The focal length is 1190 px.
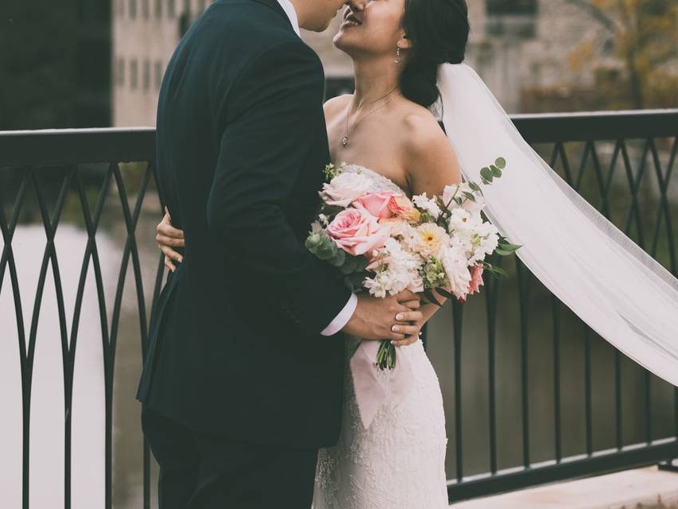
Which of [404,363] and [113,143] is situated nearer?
[404,363]

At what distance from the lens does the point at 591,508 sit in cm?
452

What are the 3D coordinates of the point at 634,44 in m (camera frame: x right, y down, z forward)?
(5.73, -4.06, 23.13)

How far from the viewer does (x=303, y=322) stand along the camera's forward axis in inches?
99.5

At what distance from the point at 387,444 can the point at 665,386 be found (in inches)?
389

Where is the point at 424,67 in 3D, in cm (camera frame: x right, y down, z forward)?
(22, -48, 308)

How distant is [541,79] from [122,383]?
27142 millimetres

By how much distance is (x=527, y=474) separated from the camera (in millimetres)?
4528

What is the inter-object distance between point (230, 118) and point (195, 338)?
1.70 ft

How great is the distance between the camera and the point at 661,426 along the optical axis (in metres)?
9.98

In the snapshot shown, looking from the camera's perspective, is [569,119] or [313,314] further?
[569,119]

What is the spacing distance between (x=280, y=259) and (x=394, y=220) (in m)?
0.40

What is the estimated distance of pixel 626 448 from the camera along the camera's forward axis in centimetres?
482

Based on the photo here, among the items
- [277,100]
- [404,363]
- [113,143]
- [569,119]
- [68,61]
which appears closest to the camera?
[277,100]

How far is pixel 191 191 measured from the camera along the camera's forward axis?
2.51m

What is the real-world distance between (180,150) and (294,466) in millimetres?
724

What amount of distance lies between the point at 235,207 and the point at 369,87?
91 cm

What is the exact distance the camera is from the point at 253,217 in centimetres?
232

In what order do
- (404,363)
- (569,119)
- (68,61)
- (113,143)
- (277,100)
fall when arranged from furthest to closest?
(68,61) → (569,119) → (113,143) → (404,363) → (277,100)

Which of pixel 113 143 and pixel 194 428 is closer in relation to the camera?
pixel 194 428

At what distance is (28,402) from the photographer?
3644mm

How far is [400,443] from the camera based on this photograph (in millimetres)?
2873

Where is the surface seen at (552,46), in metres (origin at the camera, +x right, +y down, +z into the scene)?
(6.59, -6.41, 36.76)
